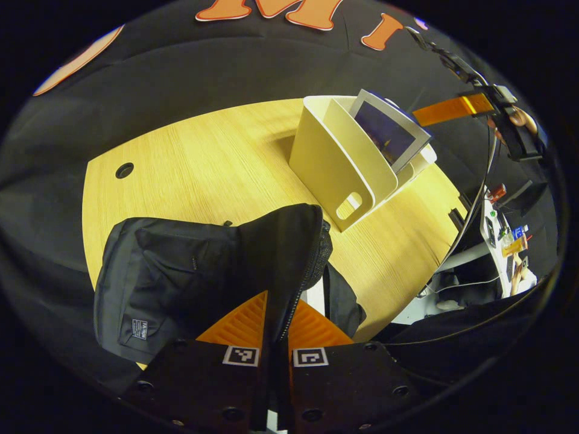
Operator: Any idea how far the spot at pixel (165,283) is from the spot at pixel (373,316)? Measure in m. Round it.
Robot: Approx. 0.40 meters.
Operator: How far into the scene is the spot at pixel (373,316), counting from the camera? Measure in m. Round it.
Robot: Approx. 0.33 meters.
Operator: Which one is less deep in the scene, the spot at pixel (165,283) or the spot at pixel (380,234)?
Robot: The spot at pixel (165,283).
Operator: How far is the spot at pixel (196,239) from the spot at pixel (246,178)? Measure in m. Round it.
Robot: Approx. 0.19 meters.
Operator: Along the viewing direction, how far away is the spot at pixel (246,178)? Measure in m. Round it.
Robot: Approx. 0.41 meters.
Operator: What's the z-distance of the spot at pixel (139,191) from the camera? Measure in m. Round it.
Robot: Approx. 0.34 meters.
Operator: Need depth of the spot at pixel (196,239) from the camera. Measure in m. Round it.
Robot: Approx. 0.28 meters.
